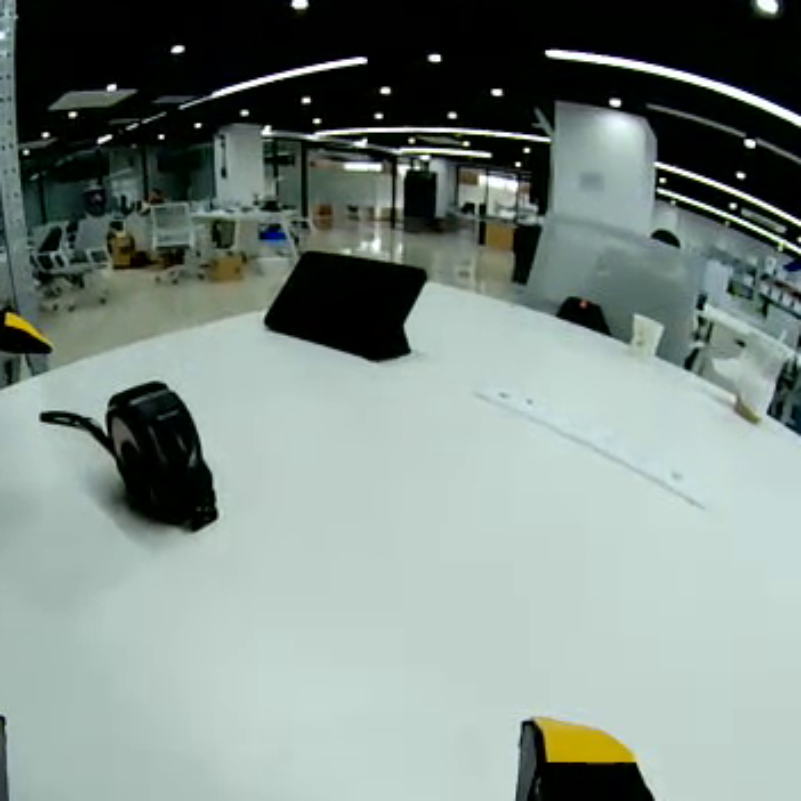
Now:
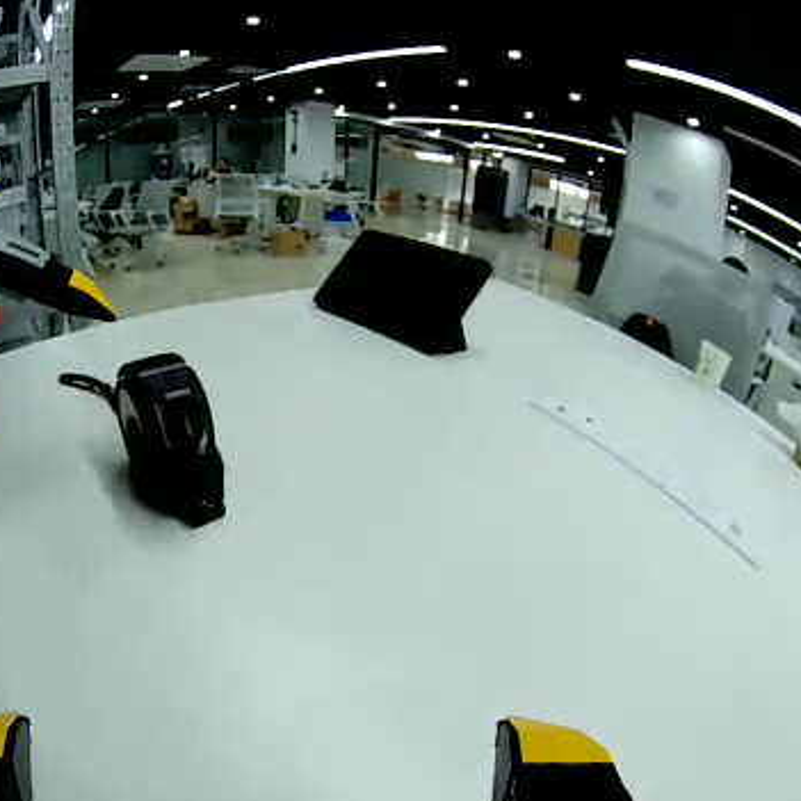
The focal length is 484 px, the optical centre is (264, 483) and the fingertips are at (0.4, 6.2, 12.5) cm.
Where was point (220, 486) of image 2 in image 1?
[211, 493]
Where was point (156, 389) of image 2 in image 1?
[148, 413]
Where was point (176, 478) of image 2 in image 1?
[172, 489]
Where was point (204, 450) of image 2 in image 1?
[193, 464]
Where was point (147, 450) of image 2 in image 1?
[143, 468]
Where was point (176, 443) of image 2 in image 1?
[171, 459]
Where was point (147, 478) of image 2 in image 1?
[143, 493]
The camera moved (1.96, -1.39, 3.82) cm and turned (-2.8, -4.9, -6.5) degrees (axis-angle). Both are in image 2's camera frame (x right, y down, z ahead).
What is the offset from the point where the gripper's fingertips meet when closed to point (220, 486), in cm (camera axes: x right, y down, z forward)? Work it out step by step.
Match in image 1: (211, 493)
Lens distortion: small
With the camera's turn undone = (211, 493) rotated by (2.8, 4.9, 6.5) degrees = (253, 466)
Parallax in x = 253 - 220 = 33 px
Pixels from centre = 253 - 264 = -11 px
Depth = (focal length * move right - pixels from centre * move ahead) / parallax = (484 * 1.96 - (-11) * 3.82) / 33 = (948.64 - (-42.02)) / 33 = 990.66 / 33 = 30.0 cm
Right of the camera = (x - centre x) * depth / focal length = (220 - 264) * 30.0 / 484 = -2.7 cm
Down from the camera = (y - centre y) * depth / focal length = (486 - 483) * 30.0 / 484 = 0.2 cm
From the fingertips = (right, down, depth) - fingertips = (-2.7, 0.2, 30.0) - (0.4, 6.2, 12.5) = (-3.1, -6.0, 17.5) cm
Between the fingers? no
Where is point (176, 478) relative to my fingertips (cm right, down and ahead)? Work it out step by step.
Match in image 1: (172, 489)
Lens distortion: small
With the camera's turn undone = (172, 489) rotated by (2.8, 4.9, 6.5) degrees = (215, 457)
Parallax in x = 215 - 176 = 39 px
Pixels from centre = 215 - 264 = -49 px
Depth = (focal length * move right - pixels from centre * move ahead) / parallax = (484 * 1.96 - (-49) * 3.82) / 39 = (948.64 - (-187.18)) / 39 = 1135.82 / 39 = 29.1 cm
Right of the camera = (x - centre x) * depth / focal length = (176 - 264) * 29.1 / 484 = -5.3 cm
Down from the camera = (y - centre y) * depth / focal length = (478 - 483) * 29.1 / 484 = -0.3 cm
From the fingertips = (right, down, depth) - fingertips = (-5.3, -0.3, 29.1) - (0.4, 6.2, 12.5) = (-5.7, -6.5, 16.6) cm
Between the fingers? no
